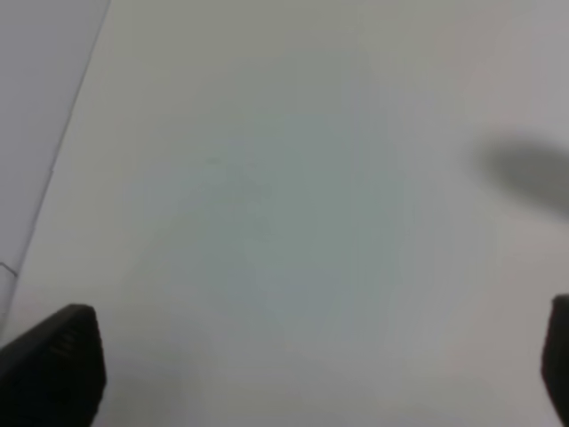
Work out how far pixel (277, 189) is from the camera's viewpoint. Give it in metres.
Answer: Roughly 0.44 m from the viewpoint.
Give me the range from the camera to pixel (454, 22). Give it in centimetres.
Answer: Estimated at 53 cm.
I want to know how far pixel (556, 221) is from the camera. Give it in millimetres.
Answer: About 394 mm from the camera.
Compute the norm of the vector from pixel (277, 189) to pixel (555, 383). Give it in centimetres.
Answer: Around 33 cm.
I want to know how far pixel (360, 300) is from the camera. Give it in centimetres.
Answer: Estimated at 37 cm.
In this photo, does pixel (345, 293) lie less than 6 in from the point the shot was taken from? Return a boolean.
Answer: False
